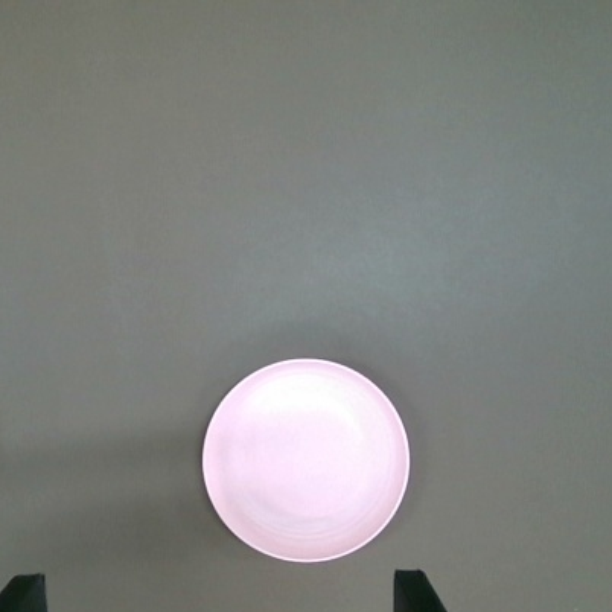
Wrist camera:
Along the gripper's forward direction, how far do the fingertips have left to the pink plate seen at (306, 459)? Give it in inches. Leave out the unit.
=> 16.0
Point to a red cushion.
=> No red cushion in this image.
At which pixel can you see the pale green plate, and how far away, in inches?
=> No pale green plate in view.
